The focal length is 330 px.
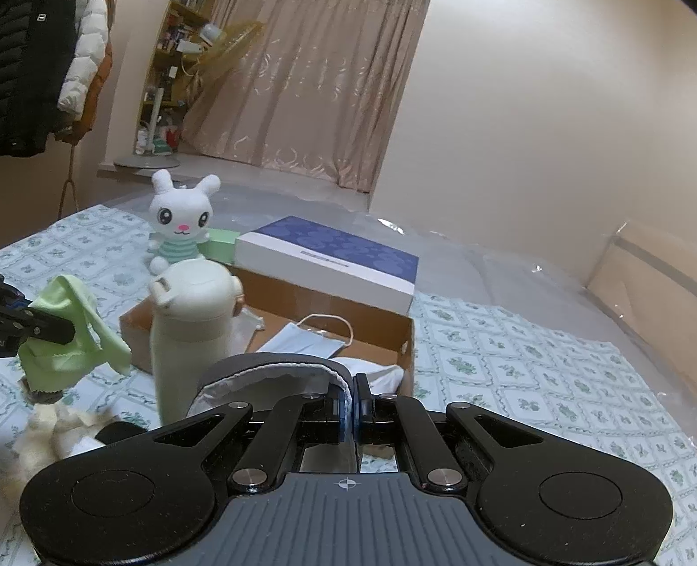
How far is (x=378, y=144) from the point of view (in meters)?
1.900

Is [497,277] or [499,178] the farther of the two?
[499,178]

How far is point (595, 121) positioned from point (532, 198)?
573 mm

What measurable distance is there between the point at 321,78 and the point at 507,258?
1.560 metres

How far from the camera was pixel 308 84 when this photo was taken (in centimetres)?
184.6

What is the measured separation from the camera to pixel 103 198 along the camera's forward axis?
140.0cm

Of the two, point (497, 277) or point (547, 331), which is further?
point (497, 277)

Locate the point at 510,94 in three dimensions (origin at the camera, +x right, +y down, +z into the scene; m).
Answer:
(0.703, -0.834, 1.157)

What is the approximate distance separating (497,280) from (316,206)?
0.694 metres

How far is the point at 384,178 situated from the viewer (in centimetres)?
135.7

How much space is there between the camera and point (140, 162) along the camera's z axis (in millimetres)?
1422

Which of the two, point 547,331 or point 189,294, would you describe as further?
point 547,331

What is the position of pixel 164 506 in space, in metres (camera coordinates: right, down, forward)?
(-0.035, 0.041, 0.044)

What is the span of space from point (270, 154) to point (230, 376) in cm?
214.1

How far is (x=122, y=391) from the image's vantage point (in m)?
0.293

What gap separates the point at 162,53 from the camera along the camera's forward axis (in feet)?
4.451

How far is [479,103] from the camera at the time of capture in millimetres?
1193

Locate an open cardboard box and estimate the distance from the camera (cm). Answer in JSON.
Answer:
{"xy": [383, 318], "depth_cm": 49.1}

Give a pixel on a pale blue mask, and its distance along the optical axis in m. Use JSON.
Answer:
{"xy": [303, 343], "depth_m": 0.460}
